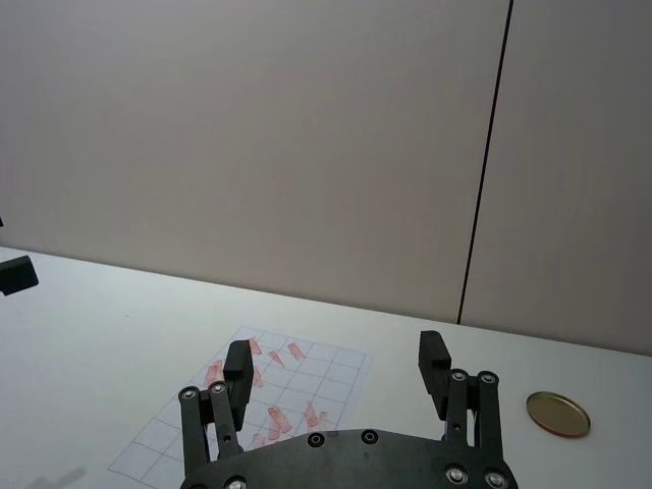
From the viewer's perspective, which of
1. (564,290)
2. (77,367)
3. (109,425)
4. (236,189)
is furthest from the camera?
(236,189)

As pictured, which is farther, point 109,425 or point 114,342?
point 114,342

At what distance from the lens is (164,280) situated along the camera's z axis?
721 millimetres

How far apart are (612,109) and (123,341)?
72.8cm

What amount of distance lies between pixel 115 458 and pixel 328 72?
1.811 ft

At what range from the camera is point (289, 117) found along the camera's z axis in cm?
62.2

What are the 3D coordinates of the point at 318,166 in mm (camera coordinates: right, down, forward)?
(-15, -123, 632)

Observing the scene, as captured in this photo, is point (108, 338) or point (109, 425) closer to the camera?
point (109, 425)

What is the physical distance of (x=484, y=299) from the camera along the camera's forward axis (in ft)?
2.04

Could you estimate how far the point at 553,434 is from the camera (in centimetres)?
45.6

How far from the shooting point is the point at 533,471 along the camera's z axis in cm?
41.5

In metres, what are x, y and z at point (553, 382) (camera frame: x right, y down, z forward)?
(0.301, 0.184, 0.529)

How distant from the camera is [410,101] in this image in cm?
57.3

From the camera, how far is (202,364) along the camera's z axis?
0.53 m

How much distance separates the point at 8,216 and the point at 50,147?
0.21 meters

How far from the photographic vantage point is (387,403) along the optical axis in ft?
1.59

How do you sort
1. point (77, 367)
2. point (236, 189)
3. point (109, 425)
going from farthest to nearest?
point (236, 189) > point (77, 367) > point (109, 425)

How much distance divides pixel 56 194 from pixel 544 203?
0.87 m

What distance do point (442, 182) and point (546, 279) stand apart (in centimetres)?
21.1

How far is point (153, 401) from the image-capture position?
46.7 cm

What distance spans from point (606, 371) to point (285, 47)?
655 mm

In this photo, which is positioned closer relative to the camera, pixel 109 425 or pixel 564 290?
pixel 109 425

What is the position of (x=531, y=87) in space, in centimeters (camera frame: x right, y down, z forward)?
(27.1, -21.0, 52.9)
